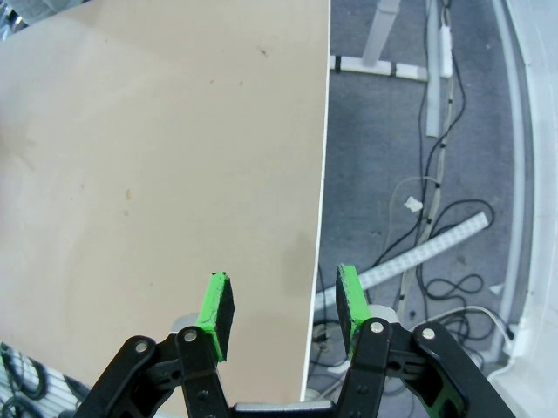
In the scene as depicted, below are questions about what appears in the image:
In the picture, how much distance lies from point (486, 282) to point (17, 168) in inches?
59.90

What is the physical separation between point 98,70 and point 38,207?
0.21 meters

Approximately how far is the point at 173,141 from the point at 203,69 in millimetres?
92

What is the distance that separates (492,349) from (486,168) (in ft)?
2.65

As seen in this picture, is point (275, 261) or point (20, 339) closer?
point (275, 261)

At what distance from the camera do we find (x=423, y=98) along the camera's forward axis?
3.732 feet

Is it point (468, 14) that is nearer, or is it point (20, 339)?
point (20, 339)

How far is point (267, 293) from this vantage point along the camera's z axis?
328mm

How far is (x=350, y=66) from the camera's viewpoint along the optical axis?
1.17m

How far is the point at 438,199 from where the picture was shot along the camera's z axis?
1.14 m

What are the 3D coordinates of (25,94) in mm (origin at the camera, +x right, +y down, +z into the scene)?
(-415, -198, 369)

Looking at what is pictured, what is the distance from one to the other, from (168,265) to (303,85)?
0.814 feet

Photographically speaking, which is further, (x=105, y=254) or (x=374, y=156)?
(x=374, y=156)

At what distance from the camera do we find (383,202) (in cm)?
116.4

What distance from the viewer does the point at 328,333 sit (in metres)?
1.10

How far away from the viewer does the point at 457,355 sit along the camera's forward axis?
8.4 centimetres

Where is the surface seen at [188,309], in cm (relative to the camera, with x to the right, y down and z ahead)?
(-10.3, 10.7, 33.8)

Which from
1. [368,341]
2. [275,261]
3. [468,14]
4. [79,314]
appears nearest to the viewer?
[368,341]

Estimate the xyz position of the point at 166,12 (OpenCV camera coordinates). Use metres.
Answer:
(-0.148, -0.267, 0.338)

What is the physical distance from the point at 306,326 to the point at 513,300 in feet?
4.24

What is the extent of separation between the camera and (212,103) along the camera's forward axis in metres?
0.33

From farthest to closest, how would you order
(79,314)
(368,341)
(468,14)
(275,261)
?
1. (468,14)
2. (79,314)
3. (275,261)
4. (368,341)

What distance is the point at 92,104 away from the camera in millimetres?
351
